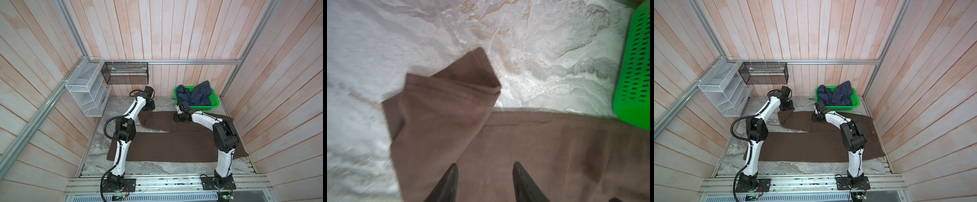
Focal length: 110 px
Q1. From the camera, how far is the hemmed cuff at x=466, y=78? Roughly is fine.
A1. 0.17 meters.

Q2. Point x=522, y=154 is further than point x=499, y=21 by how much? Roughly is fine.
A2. 0.03 meters.

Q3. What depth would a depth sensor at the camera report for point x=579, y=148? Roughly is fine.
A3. 0.22 meters.

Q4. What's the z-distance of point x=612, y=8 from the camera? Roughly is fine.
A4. 0.19 meters.

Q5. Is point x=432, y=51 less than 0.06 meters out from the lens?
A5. No.

